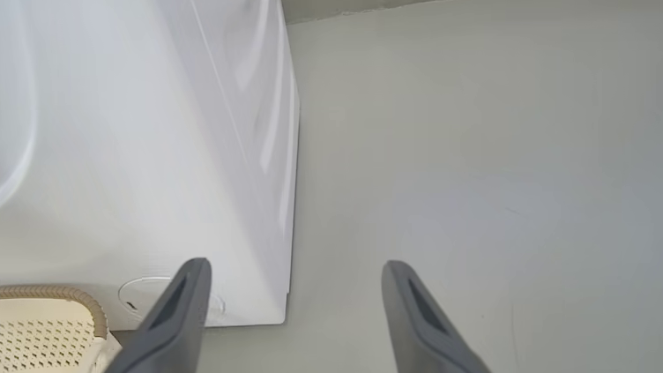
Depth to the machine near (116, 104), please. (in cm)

24.5 centimetres

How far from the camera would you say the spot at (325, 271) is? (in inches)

20.1 inches

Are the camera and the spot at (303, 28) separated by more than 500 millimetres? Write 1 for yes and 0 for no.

1

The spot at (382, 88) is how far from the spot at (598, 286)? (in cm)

43.2 centimetres

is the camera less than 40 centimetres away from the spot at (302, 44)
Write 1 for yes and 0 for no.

0

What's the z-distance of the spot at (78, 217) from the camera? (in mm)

320 millimetres

